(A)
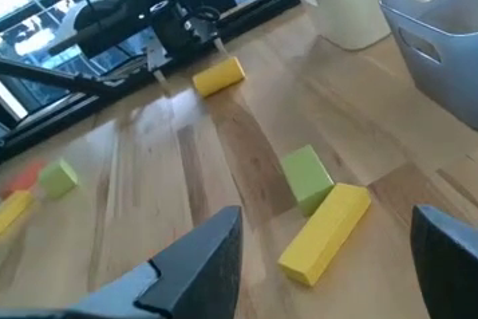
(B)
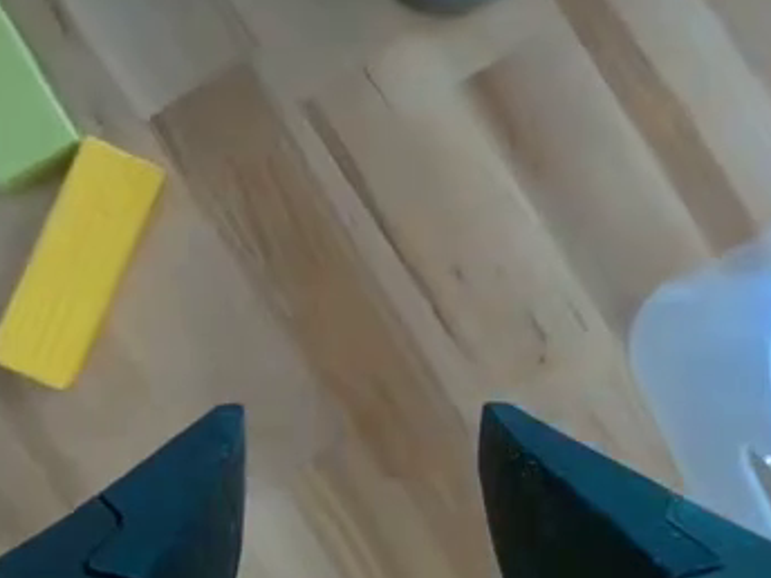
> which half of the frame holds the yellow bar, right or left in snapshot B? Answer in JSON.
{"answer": "left"}
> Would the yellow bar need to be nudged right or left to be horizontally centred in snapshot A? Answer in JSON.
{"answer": "right"}
